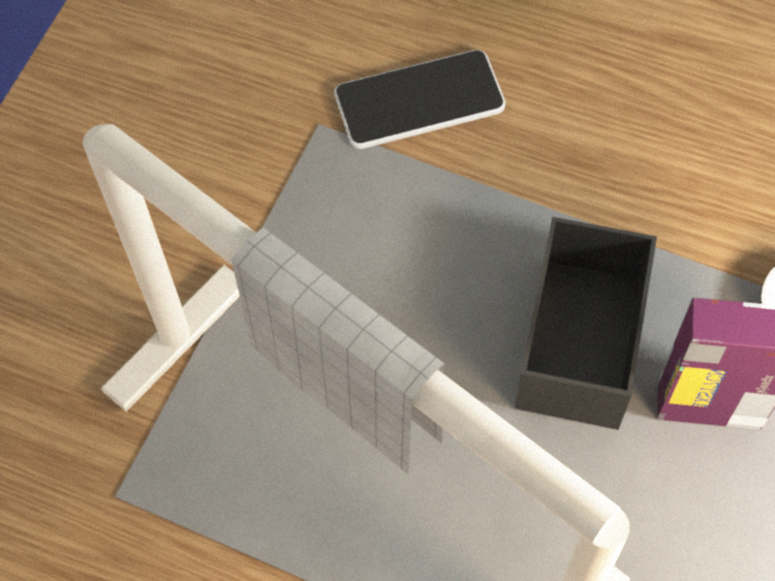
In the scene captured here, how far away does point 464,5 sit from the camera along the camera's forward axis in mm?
1413

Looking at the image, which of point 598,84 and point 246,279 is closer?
point 246,279

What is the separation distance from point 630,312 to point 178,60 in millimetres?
518

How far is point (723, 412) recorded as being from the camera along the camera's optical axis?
3.851ft

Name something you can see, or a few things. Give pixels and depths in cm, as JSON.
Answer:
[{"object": "bin", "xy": [586, 323], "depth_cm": 124.4}, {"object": "phone", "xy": [418, 99], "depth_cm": 134.9}]

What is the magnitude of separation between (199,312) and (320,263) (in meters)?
0.122

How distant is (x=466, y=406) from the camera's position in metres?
0.844

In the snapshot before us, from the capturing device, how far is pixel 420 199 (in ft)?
4.291

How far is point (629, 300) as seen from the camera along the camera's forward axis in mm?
1254

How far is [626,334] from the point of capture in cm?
123.9

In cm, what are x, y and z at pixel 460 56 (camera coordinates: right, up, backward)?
(7.3, 23.3, -137.1)

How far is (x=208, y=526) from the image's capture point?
1.170m

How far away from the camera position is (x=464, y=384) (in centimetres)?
122.3

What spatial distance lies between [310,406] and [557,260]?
264 millimetres

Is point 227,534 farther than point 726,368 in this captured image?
Yes

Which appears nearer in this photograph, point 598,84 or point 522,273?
point 522,273

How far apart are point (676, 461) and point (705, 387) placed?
9.0 cm

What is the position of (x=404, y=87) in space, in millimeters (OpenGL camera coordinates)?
(17, 200, -1356)
